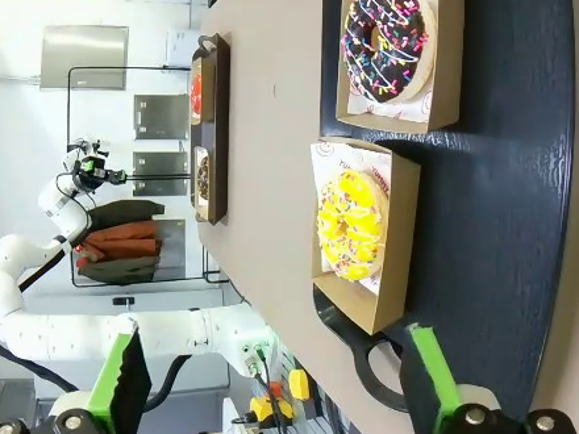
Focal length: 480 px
Operator: Give me the range from the camera to the point at (162, 229).
Robot: around 14.1 feet
Operator: Give me the range from the camera to the point at (148, 136).
Robot: around 13.5 feet
Operator: Give me the range from the camera to the point at (183, 9).
Robot: around 13.4 feet
Operator: Give me the range from the camera to the point at (212, 159).
Robot: around 3.0 feet
Operator: Give me the range from the camera to the point at (82, 137).
Robot: around 12.8 feet
Operator: Give me the range from the camera to the point at (271, 378).
Robot: around 3.6 feet
